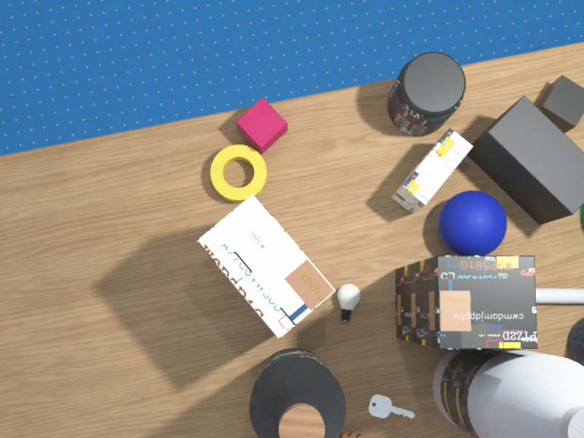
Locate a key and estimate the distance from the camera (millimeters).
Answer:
(385,407), 835 millimeters

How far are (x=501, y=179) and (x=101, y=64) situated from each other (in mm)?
1073

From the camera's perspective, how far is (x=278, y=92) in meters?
1.69

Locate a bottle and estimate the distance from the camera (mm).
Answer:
[296, 398], 588 mm

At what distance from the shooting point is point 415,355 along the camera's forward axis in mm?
844

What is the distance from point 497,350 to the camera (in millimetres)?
715

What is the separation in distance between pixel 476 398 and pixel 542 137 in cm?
25.8

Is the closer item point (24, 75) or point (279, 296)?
point (279, 296)

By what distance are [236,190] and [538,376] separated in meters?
0.36

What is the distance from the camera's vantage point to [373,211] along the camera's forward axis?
2.817ft

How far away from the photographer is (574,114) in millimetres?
833

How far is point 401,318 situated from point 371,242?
0.09 m

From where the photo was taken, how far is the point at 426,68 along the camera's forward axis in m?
0.78

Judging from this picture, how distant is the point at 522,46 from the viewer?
1.71 meters

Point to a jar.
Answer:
(426, 93)

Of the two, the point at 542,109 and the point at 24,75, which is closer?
the point at 542,109

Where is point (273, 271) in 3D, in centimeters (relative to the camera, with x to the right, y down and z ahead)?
(-1.5, 4.4, 69.1)

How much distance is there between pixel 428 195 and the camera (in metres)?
0.78

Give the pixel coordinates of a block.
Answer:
(563, 104)

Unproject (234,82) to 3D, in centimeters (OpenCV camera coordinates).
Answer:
(-11.6, -27.7, 169.0)

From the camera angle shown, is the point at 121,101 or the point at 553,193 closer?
the point at 553,193
